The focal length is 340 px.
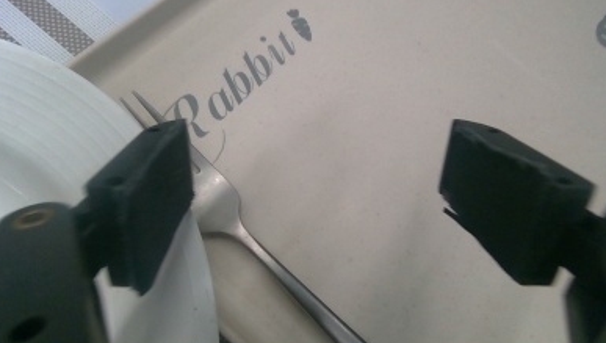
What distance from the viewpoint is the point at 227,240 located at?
134 millimetres

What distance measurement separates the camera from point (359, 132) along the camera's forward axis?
6.28 inches

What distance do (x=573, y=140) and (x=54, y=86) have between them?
0.233 metres

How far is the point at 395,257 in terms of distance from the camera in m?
0.144

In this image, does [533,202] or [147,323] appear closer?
[533,202]

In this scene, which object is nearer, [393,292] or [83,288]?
[83,288]

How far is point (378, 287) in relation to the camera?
0.456 feet

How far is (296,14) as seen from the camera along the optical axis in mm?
175

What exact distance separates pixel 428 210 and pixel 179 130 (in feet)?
0.367

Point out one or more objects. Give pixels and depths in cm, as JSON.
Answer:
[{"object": "tray", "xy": [370, 141], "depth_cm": 15.9}]

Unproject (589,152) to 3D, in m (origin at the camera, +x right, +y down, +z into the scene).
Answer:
(0.148, -0.010, 0.177)

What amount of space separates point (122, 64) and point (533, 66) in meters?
0.211

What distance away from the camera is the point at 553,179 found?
0.073 m

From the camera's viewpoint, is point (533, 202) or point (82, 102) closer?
point (533, 202)

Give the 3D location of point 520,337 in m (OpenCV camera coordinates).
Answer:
(0.091, 0.070, 0.143)

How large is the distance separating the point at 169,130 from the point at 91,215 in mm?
31

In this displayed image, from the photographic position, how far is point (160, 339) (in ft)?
0.313

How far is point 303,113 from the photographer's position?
15.8 cm
